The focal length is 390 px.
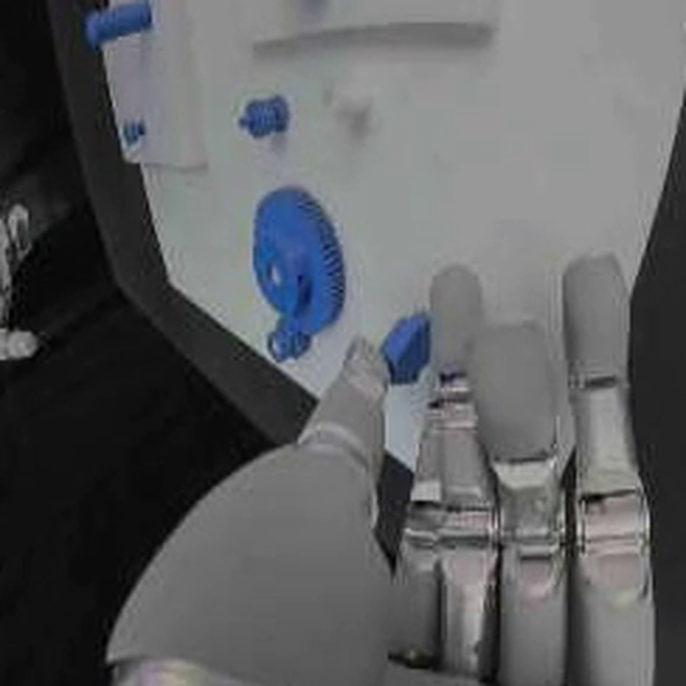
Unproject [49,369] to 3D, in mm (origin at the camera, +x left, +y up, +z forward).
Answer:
(1093, -25, 1213)

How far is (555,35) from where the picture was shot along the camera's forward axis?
0.301ft

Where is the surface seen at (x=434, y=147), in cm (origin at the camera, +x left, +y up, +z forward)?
(-3.2, 5.9, 13.7)

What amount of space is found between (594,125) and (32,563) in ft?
3.438

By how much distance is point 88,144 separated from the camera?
1.592 ft

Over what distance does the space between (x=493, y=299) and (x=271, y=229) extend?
115mm

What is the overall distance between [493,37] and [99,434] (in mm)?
1132

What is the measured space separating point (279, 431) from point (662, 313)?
0.310 metres

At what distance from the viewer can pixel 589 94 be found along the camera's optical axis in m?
0.092

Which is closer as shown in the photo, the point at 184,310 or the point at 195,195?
the point at 195,195

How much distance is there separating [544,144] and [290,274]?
126 millimetres

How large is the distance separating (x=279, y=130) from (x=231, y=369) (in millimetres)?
245

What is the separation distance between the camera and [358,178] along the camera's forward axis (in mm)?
168

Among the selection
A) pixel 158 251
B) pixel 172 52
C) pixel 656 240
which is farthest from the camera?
pixel 158 251

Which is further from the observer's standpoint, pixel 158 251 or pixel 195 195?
pixel 158 251

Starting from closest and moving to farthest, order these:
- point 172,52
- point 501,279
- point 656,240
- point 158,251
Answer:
point 656,240
point 501,279
point 172,52
point 158,251

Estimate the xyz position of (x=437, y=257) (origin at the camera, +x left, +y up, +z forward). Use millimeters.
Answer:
(-38, 29, 156)

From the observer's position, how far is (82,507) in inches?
29.99

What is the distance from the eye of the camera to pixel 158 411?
0.993 meters

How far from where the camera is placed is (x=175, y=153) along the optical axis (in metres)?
0.254

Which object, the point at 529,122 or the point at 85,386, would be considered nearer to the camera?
the point at 529,122

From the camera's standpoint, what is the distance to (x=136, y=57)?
9.44 inches

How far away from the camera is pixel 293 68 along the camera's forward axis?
165 mm
